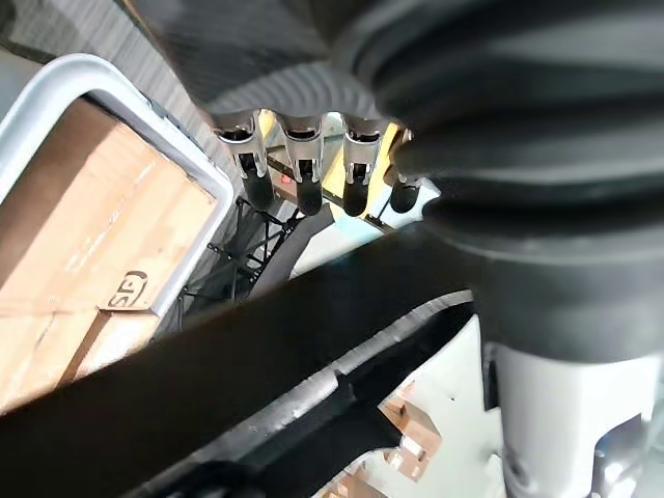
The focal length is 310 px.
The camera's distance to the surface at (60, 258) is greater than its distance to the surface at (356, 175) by 22.4 centimeters.
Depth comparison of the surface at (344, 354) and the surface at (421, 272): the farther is the surface at (421, 272).
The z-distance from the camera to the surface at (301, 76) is 7.2 centimeters.
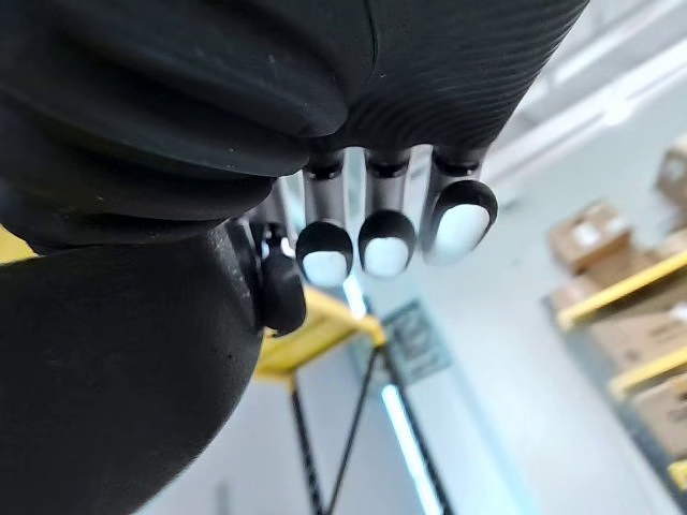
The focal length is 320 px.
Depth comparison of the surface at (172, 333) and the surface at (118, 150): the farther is the surface at (172, 333).
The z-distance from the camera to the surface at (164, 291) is 7.5 centimeters.
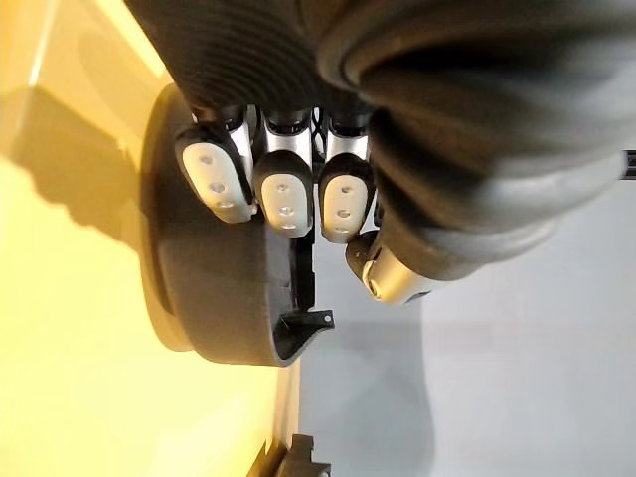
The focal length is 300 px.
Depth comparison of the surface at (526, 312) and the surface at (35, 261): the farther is the surface at (526, 312).
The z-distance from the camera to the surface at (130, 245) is 12.9 centimeters.
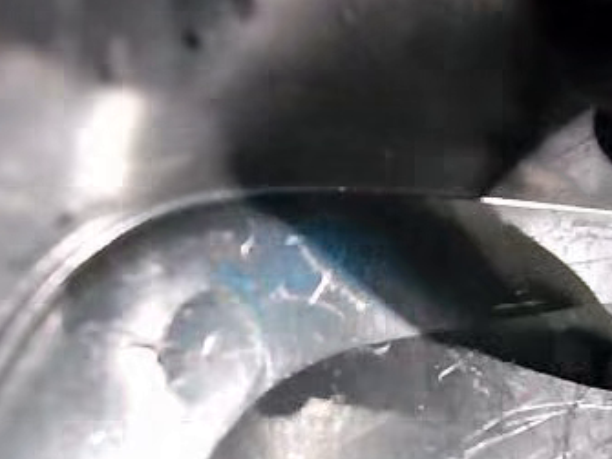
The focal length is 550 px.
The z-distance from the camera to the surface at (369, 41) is 13.4 centimeters.
